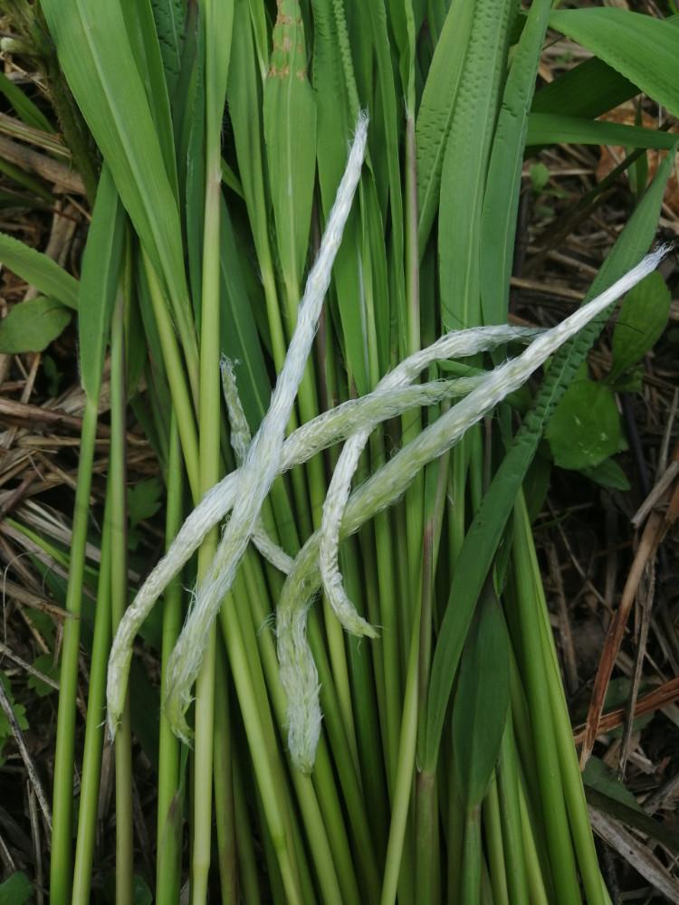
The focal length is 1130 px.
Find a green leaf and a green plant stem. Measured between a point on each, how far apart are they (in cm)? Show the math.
Green leaf: pixel (100, 281), depth ≈ 24.2 cm
Green plant stem: pixel (175, 380), depth ≈ 23.4 cm
Gap across the image ≈ 2.8 cm
Depth gap = 24.2 - 23.4 = 0.8 cm
Distance = sqrt(gap across the image^2 + depth gap^2) = sqrt(2.8^2 + 0.8^2) = 2.9 cm
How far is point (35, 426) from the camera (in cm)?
28.9
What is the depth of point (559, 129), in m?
0.255
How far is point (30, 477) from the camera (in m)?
0.286
